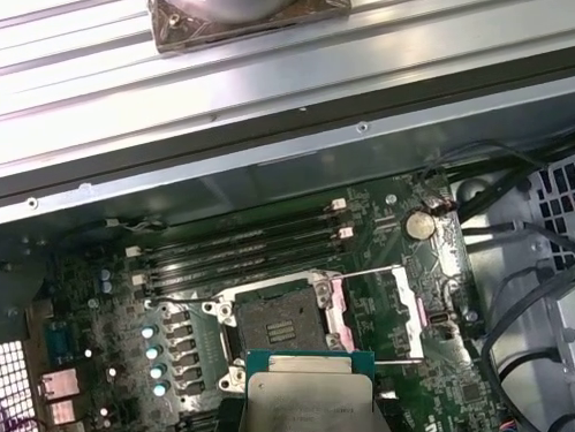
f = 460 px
Input: Roughly how far is the surface at (557, 139) from the surface at (352, 236) in the actual scene? Use inches. A rough figure will do. Answer in JSON.
Output: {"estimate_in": 6}
Input: Along the viewing direction, how far away is the surface at (392, 211)? Use inches. A rough figure will do. Answer in JSON.
Output: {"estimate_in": 13}
Input: is the surface at (517, 248) further away than 20 in from cam
Answer in JSON.
Output: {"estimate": false}
Input: What depth would a depth sensor at the camera report for the surface at (304, 188)? Use inches. A rough figure will do. Answer in JSON.
Output: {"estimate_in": 12}
Input: Give me the depth of the surface at (573, 196). Use inches. A rough figure will do. Answer in JSON.
Output: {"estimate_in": 12}
Input: I want to know how far the surface at (352, 236) is from the camera. Use inches. A rough figure will do. Answer in JSON.
Output: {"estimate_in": 13}
